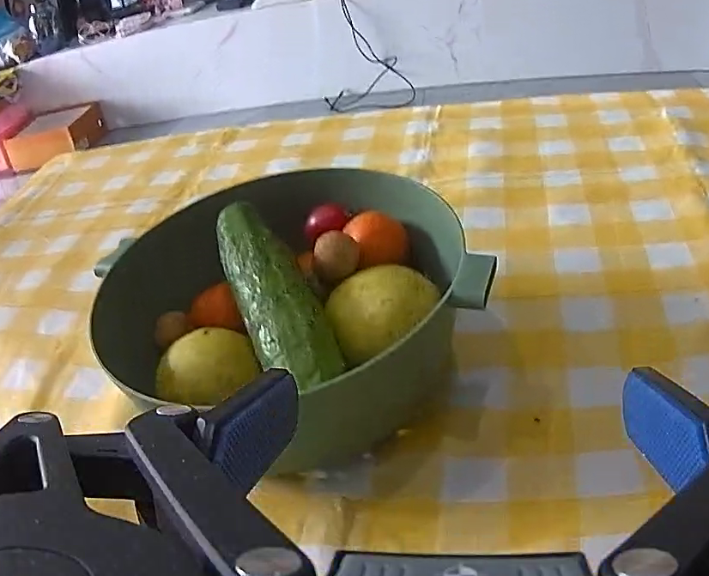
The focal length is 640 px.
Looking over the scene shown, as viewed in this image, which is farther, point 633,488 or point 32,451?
point 633,488

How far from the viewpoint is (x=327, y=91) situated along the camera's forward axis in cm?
181.2

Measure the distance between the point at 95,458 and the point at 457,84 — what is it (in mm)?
1782

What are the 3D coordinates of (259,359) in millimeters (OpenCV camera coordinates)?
(-44, 33, 296)

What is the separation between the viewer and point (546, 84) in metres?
1.651

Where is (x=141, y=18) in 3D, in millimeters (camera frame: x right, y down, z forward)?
(-703, -823, 1828)

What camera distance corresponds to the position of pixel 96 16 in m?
2.053

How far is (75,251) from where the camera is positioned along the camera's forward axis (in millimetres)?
536

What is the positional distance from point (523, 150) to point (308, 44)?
1.369m

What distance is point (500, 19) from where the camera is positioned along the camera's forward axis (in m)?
1.611

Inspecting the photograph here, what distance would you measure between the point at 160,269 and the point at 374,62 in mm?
1517

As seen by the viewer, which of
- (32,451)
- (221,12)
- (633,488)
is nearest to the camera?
(32,451)

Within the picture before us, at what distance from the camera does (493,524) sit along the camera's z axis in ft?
0.865

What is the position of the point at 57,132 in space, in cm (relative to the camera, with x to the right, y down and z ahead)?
(-94.3, -45.4, 181.5)

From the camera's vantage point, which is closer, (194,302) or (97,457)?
(97,457)

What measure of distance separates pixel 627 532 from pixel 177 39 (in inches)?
73.87

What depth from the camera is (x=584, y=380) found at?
31.7 cm

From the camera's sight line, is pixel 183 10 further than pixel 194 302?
Yes

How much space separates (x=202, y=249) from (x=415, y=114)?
0.324 metres

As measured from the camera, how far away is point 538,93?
162.1cm

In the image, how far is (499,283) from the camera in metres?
0.394

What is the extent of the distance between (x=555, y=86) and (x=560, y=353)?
4.907 ft

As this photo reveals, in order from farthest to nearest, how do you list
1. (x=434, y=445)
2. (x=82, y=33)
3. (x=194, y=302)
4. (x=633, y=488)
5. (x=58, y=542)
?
(x=82, y=33)
(x=194, y=302)
(x=434, y=445)
(x=633, y=488)
(x=58, y=542)
